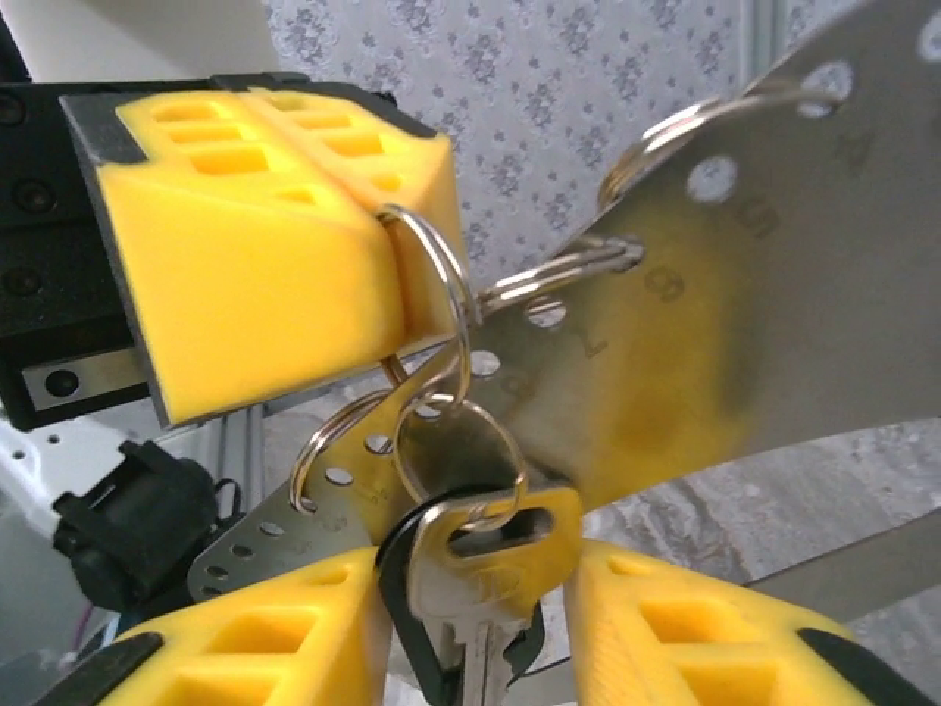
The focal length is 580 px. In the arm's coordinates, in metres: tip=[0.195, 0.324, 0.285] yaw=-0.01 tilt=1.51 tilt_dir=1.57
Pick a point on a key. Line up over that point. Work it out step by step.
Key: pixel (485, 567)
Going straight down, the gripper lands at: (478, 571)
Offset right in the image ≈ 0.002 m
Offset up in the image ≈ -0.006 m
Image right, in the arm's axes = (cos(yaw), sin(yaw)) = (cos(-0.01), sin(-0.01)) = (1.000, -0.010)
Image up, in the arm's axes = (-sin(yaw), cos(yaw)) = (0.010, 1.000)
Move = offset right * image right + offset up * image up = 0.002 * (1.000, -0.010) + (-0.006) * (0.010, 1.000) = (0.002, -0.006) m
New position = tip + move = (0.195, 0.324) + (0.002, -0.006) = (0.197, 0.318) m
Distance to move = sqrt(0.002^2 + (-0.006)^2) = 0.006 m
Lined up to begin with (within 0.02 m)? 0.006 < 0.02, so yes
